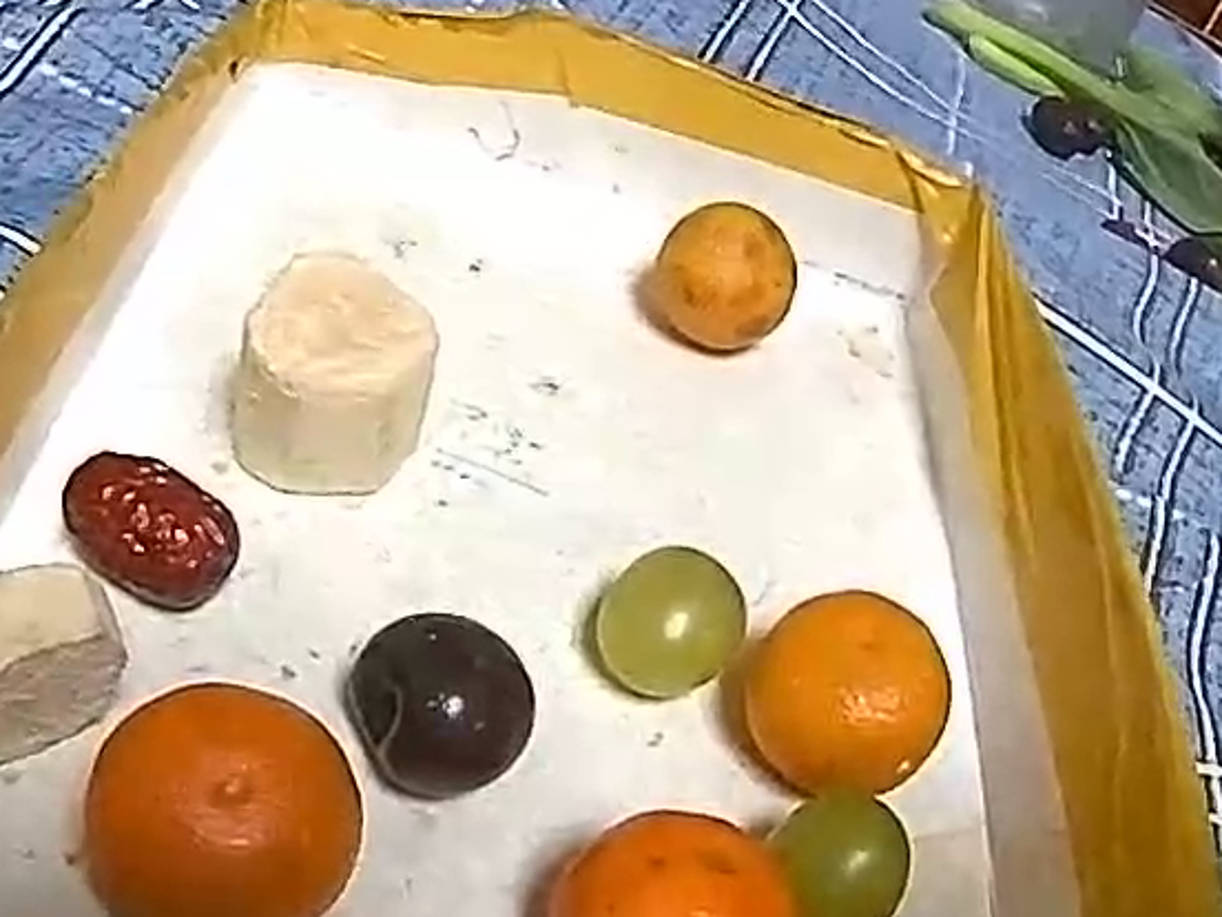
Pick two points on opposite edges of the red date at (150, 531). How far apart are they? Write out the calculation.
Actual size ≈ 3.0 cm
Edge pixels: (67, 479), (226, 579)
Size in pixels = sqrt((226 - 67)^2 + (579 - 479)^2) = 188 px
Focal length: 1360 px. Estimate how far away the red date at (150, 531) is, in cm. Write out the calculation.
Distance from the camera = focal length * actual size / size in pixels = 1360 * 3.0 / 188 = 21.7 cm
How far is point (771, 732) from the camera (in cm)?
21.7
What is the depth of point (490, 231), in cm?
31.0
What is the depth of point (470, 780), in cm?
19.9
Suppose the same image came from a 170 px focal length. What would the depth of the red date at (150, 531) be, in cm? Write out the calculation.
Distance from the camera = focal length * actual size / size in pixels = 170 * 3.0 / 188 = 2.7 cm
